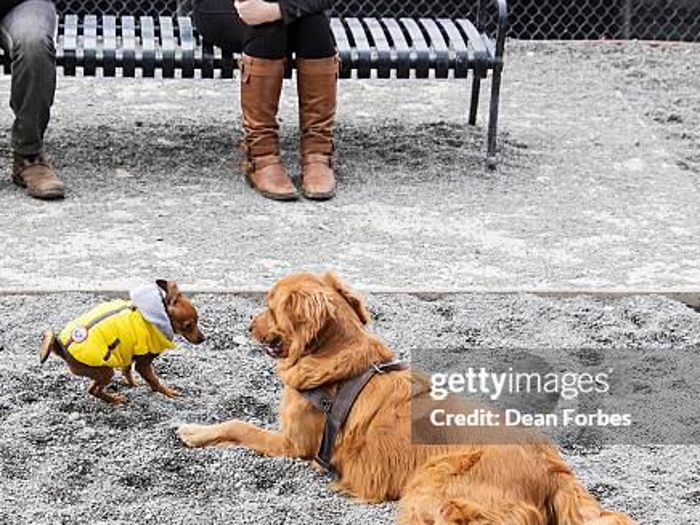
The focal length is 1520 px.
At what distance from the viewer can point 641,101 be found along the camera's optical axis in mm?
7865

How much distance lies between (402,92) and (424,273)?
254cm

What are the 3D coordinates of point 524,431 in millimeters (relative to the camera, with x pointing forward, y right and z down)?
(3757, 431, 417)

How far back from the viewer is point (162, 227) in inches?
227

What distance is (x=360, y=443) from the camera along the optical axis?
12.6 ft

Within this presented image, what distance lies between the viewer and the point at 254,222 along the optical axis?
5880 mm

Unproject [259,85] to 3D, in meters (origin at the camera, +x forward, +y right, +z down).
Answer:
(6.19, -0.37, -0.72)

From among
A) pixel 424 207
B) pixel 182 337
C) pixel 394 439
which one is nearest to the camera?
pixel 394 439

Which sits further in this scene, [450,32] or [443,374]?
[450,32]

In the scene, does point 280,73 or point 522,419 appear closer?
point 522,419

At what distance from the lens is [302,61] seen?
20.4ft

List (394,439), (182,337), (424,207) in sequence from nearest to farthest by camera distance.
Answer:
(394,439) → (182,337) → (424,207)

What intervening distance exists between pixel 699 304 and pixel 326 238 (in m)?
1.39

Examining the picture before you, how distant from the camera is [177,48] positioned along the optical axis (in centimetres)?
626

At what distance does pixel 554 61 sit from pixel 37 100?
11.5 ft

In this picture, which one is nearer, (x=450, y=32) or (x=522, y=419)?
(x=522, y=419)

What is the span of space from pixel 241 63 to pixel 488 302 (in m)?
1.65

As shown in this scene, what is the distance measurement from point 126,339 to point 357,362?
68 centimetres

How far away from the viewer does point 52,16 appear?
242 inches

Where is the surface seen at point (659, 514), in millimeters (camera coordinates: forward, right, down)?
(3881, 790, 644)

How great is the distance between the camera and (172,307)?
4.20 meters

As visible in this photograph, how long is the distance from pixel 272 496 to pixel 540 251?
212 centimetres

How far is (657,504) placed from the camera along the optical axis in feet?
12.9
